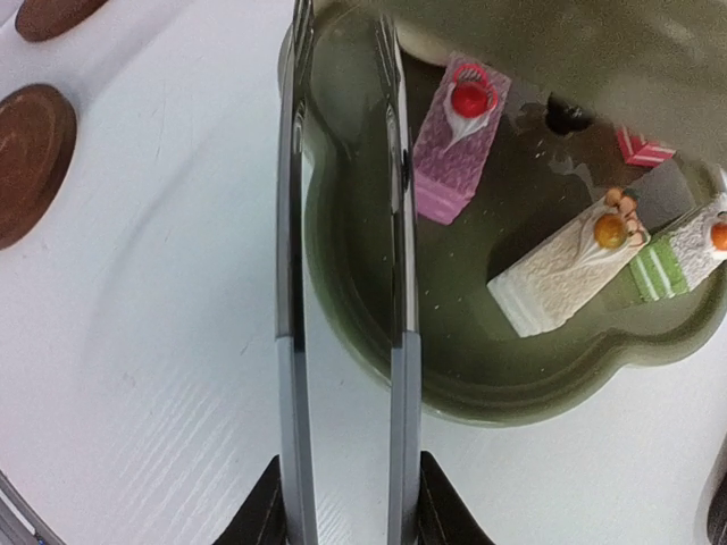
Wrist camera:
At what distance from the camera does the red cherry at pixel (468, 99) appear, in millimeters? No need to be exact.

129 mm.

Tell me whether point (102, 234) is closer to the camera than the white slice at pixel (574, 267). Answer yes or no.

No.

camera to point (551, 474) distance pls
In millimeters, please. No need to be exact.

147 mm.

